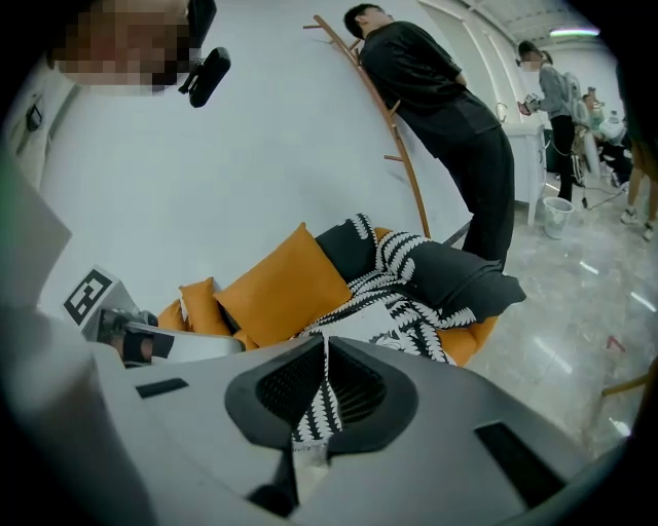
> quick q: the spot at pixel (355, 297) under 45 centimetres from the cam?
no
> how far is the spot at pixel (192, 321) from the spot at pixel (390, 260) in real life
about 105 centimetres
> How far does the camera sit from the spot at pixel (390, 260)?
about 66 centimetres
